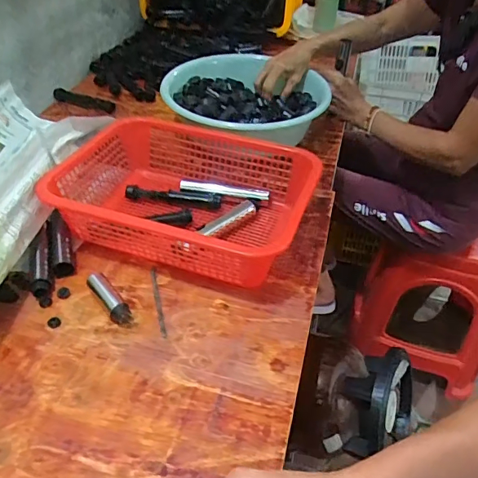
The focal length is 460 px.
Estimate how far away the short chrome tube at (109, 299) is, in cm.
56.4
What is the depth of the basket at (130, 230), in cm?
65.4
